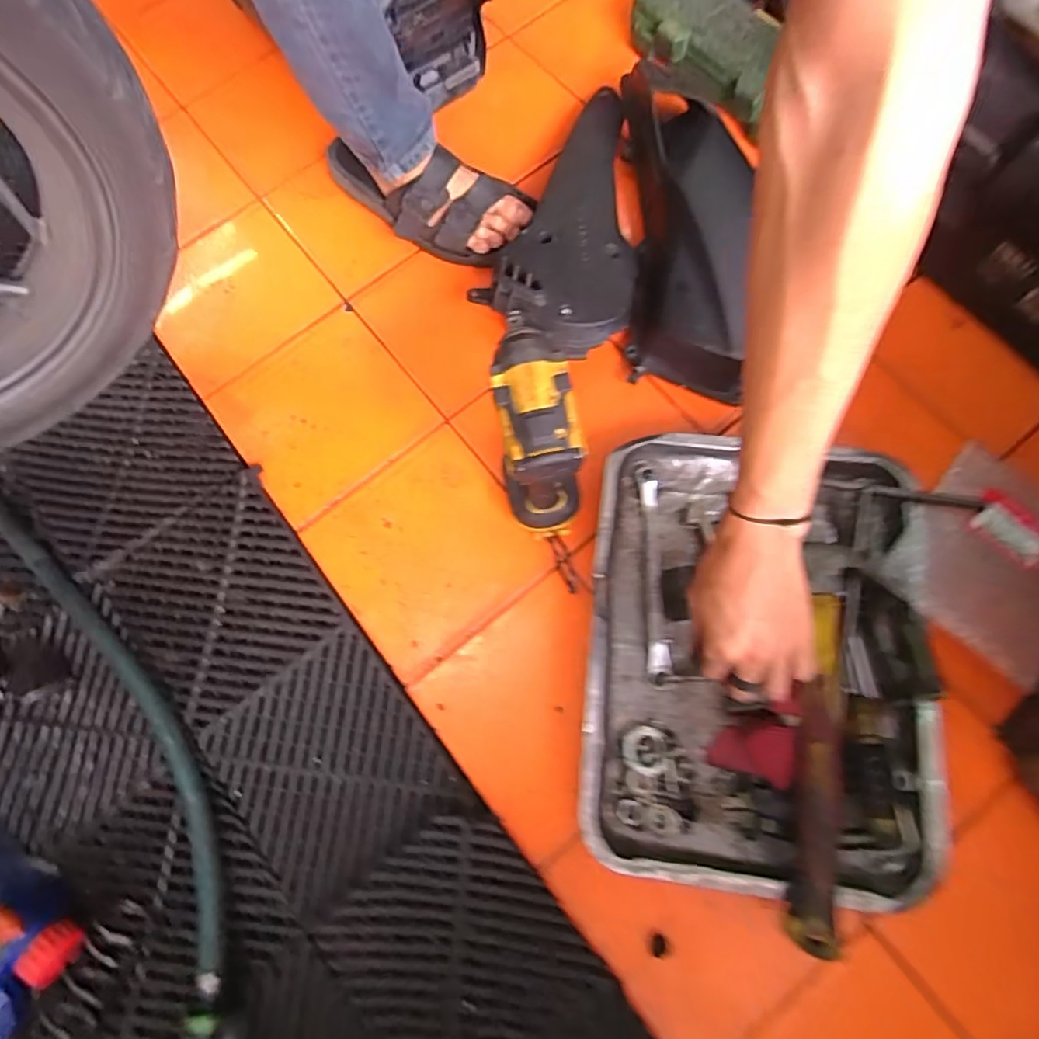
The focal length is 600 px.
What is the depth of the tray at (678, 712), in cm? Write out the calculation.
Edges: (729, 436), (729, 892)
Physical span ~ 41.6 cm
Span in the image = 892 - 436 = 456 px
Depth = focal length * physical span / span in the image = 600 * 41.6 / 456 = 54.7 cm
